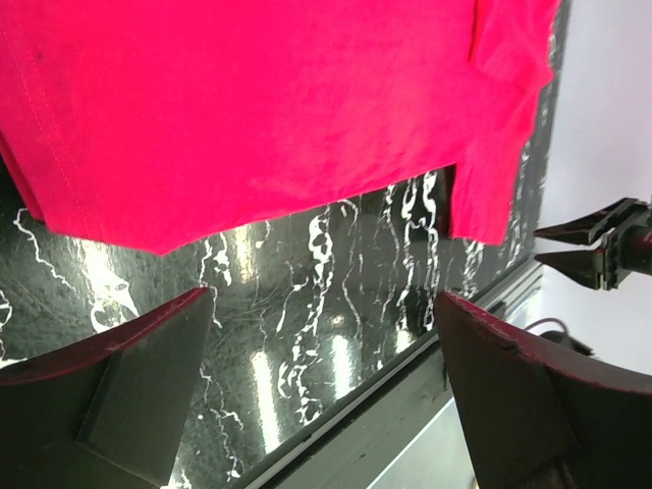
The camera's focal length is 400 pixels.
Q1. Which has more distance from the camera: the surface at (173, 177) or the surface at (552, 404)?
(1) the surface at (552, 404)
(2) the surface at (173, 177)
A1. 2

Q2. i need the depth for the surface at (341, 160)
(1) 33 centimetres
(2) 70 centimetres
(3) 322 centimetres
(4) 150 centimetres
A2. 1

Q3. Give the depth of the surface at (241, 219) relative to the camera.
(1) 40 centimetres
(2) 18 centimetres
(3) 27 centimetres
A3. 3

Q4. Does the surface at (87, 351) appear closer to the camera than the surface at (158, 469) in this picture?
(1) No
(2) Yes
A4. 2

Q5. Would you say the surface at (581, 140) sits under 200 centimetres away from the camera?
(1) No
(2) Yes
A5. 2

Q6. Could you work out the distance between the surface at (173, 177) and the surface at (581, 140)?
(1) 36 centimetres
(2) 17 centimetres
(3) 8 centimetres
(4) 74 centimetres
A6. 4

